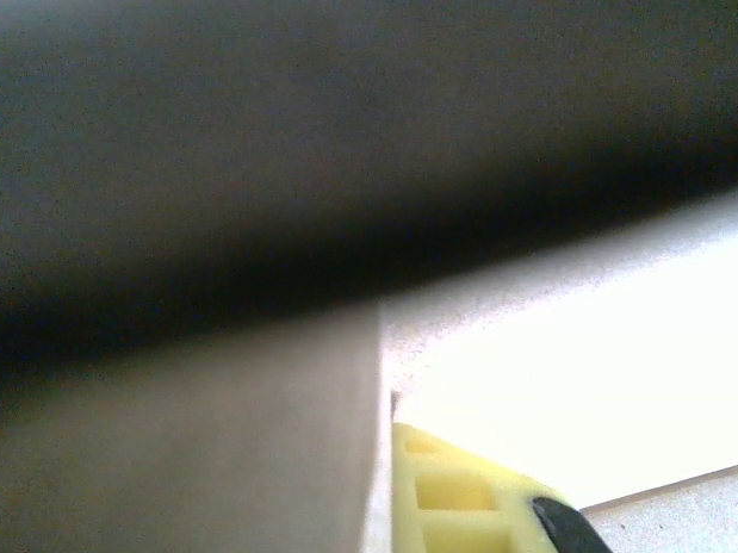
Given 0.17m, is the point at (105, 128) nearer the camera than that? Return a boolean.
True
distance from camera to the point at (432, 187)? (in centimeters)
Roughly 9.8cm from the viewpoint.
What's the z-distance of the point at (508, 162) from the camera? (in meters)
Its depth is about 0.097m.
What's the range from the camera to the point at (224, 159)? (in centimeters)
About 9.5cm from the camera.
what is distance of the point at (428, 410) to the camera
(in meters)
0.108m or so.
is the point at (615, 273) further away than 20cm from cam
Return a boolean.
False
